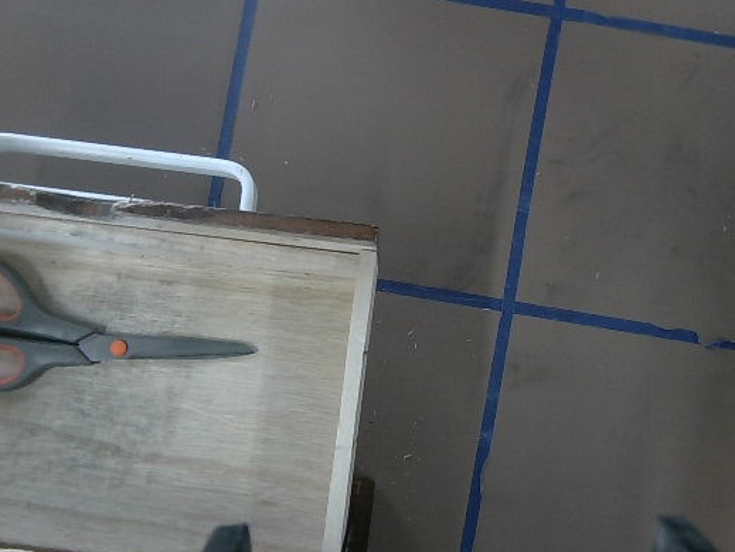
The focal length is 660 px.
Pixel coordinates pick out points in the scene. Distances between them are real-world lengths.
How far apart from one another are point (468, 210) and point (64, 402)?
316 millimetres

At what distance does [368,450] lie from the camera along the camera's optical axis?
51.7 cm

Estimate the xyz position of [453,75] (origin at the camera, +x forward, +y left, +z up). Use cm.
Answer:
(52.7, -6.9, 15.9)

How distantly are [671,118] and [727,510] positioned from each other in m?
0.315

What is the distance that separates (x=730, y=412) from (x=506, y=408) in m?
0.178

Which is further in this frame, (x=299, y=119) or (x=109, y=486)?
(x=299, y=119)

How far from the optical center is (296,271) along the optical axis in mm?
395

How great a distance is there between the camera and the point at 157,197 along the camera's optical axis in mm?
535

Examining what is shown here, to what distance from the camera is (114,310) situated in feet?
1.345

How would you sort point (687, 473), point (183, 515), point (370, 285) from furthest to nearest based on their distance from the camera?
point (687, 473) → point (183, 515) → point (370, 285)

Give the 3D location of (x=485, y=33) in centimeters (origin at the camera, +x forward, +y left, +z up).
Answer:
(52.8, -9.4, 19.4)

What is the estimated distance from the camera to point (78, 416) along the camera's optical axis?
1.316 feet

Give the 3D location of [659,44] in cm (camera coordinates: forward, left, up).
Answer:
(52.2, -23.3, 18.5)

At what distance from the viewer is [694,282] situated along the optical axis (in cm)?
51.2

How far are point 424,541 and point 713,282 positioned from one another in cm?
30.8

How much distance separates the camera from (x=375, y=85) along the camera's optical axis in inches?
20.86

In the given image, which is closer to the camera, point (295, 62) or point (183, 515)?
point (183, 515)

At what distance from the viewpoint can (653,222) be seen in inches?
20.30

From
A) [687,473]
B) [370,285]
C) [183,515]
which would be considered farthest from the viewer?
[687,473]

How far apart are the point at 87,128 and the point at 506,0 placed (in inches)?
13.76

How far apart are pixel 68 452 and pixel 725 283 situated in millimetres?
488

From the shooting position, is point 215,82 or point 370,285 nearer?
point 370,285

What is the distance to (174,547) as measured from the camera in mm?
390
